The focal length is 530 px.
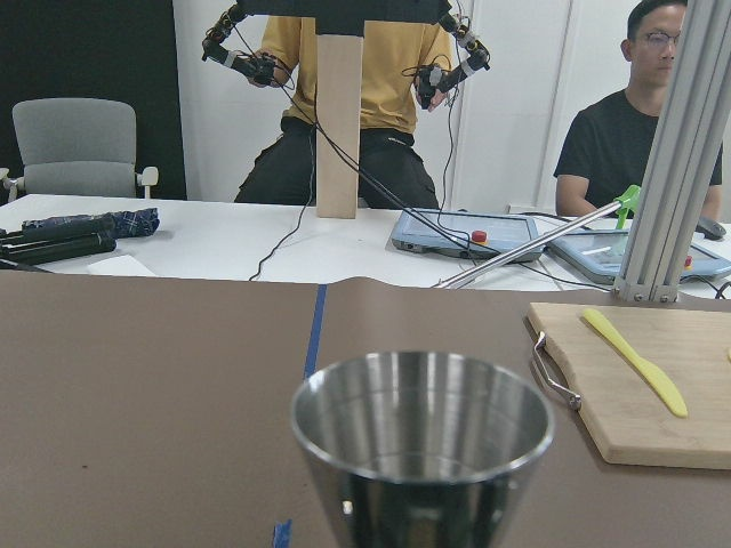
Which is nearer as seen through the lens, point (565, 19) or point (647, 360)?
point (647, 360)

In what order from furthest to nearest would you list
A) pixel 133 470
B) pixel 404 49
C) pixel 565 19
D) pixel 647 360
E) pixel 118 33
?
pixel 565 19, pixel 118 33, pixel 404 49, pixel 647 360, pixel 133 470

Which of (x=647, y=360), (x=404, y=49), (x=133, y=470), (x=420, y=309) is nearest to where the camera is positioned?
(x=133, y=470)

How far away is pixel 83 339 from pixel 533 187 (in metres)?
2.38

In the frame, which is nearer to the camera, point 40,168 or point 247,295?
point 247,295

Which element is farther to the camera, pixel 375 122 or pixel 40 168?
pixel 40 168

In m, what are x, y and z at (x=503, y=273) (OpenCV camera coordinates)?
(0.253, -0.007, 0.982)

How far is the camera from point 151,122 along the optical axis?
7.254 ft

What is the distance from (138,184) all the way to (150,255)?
1349 millimetres

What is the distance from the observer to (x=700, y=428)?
16.01 inches

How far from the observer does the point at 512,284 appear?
3.078 feet

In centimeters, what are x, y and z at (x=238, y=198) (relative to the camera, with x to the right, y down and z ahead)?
(-35.7, -22.0, 148.2)

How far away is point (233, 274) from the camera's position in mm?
923

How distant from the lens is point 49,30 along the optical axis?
204.2 cm

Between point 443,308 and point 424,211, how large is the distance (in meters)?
0.63

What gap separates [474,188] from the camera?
2.58 metres

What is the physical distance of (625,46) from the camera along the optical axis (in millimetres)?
1614

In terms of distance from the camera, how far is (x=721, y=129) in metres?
0.56

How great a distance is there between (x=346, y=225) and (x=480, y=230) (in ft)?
0.98

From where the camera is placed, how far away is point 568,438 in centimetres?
41.5

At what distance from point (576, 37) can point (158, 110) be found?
5.933 ft

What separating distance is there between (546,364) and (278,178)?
1094mm

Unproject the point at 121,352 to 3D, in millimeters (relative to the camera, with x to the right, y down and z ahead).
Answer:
(-230, 71, 499)
